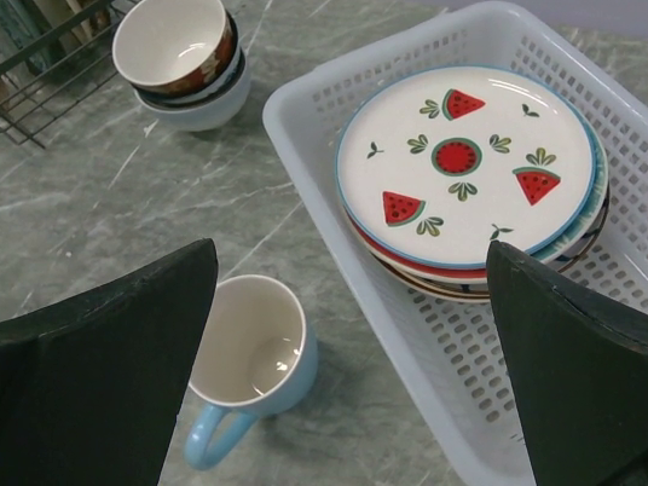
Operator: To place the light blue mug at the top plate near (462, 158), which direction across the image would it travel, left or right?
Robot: right
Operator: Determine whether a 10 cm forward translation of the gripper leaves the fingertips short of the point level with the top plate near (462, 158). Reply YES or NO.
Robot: YES
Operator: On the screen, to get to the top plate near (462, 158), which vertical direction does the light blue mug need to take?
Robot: up
